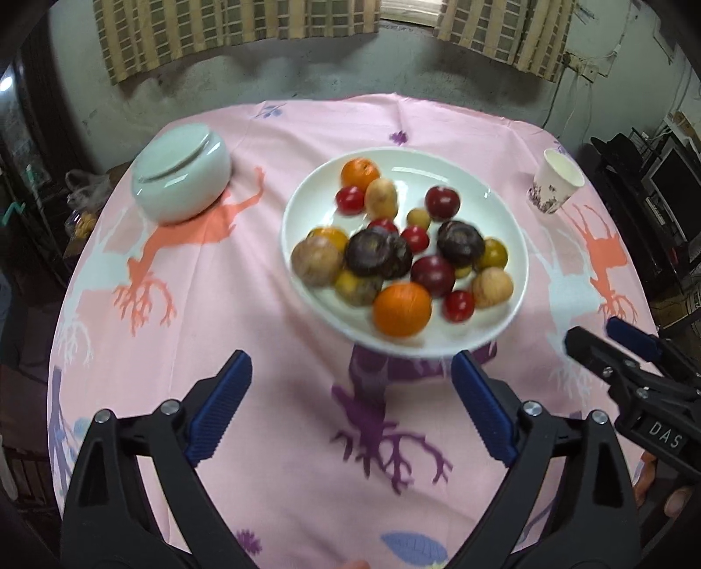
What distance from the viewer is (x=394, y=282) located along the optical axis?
232mm

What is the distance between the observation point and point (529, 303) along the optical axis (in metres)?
0.251

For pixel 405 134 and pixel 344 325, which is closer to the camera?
pixel 344 325

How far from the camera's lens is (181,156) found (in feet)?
0.755

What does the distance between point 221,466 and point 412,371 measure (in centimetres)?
18.7

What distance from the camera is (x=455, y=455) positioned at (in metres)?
0.182

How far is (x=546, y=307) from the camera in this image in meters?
0.249

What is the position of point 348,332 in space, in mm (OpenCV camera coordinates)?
(-2, 40, 199)

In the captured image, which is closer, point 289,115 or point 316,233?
point 316,233

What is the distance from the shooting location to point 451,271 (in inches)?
8.71

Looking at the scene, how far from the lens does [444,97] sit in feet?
2.558

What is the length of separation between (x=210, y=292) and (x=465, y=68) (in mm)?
1010

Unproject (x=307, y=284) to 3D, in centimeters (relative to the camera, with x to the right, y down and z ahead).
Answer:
(-3.4, 0.5, 21.2)

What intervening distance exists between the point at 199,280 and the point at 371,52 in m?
0.858

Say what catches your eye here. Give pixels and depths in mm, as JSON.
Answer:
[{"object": "bench", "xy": [272, 332], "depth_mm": 224}, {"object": "pale green lidded bowl", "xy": [182, 174], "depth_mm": 238}, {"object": "oval white plate", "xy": [503, 210], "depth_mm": 276}, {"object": "orange", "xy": [402, 308], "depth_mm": 199}]

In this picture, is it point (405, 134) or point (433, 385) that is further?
point (405, 134)

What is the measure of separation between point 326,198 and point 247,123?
0.233 m

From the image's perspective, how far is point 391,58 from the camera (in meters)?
0.658
